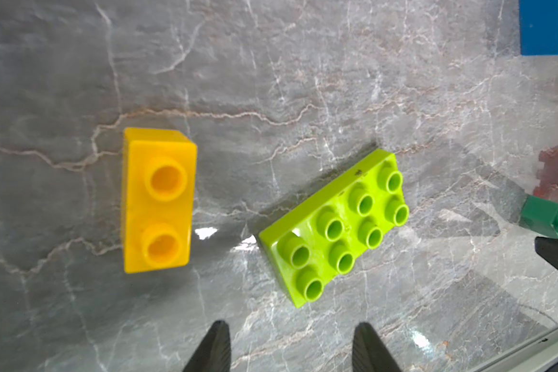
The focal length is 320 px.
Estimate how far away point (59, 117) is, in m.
0.08
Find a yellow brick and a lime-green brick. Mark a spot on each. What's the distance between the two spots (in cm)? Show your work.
Yellow brick: pixel (159, 152), depth ≈ 7.5 cm
Lime-green brick: pixel (338, 224), depth ≈ 12.2 cm
Offset in the image plane ≈ 5.5 cm
Depth offset = 12.2 - 7.5 = 4.7 cm
Straight-line distance = √(offset in the image plane² + depth offset²) = √(5.5² + 4.7²) = 7.2 cm
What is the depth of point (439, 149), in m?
0.16
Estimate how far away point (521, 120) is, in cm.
20.0
